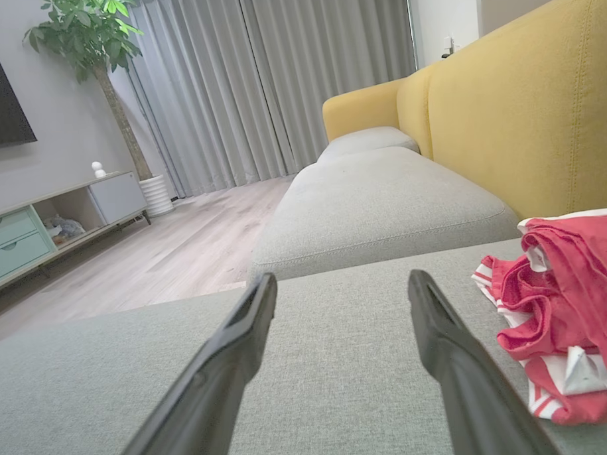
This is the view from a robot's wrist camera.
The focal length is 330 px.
The potted plant at (93,30) lies at a distance from point (76,360) of about 3.27 meters.
When point (103,68) and point (178,67) are compared by camera distance, the farther is point (178,67).
Of the potted plant at (93,30) and point (424,331), nearest the camera position is point (424,331).
From where the picture was taken, point (256,201) is about 2.84 meters away.
The camera is separated from point (76,360) by 0.38 meters.
In this image, the depth of point (43,121) is roughly 2.63 meters.
Measured from the camera, point (111,177) is 2.70 meters away.
The distance separating point (111,177) and point (43,121) is roughly 0.60 meters.
